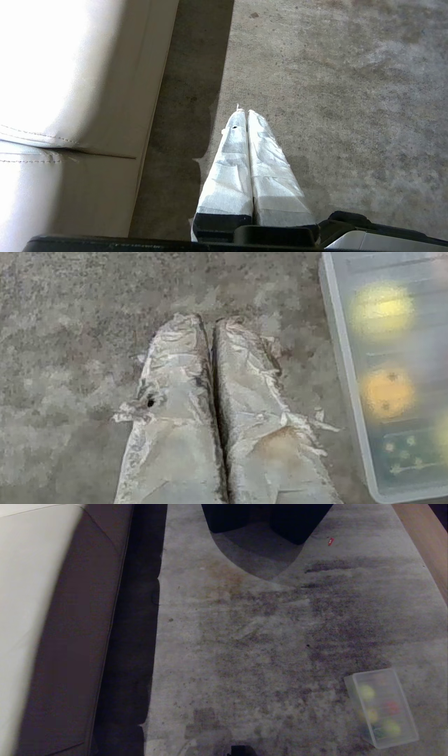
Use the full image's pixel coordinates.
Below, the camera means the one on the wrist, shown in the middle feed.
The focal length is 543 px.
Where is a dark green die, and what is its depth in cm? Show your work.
Pixel: (399, 453)
Opposite edges: (382, 455), (434, 446)
Span in pixels = √((434 − 382)² + (455 − 446)²) = 53 px
Real span ≈ 5.1 cm
Depth = focal length × real span / span in pixels = 543 × 5.1 / 53 = 52.3 cm
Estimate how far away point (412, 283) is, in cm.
53.9
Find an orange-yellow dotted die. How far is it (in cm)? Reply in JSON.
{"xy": [386, 392], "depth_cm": 53.8}
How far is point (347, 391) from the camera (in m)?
0.525
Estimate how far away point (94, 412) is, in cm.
61.4
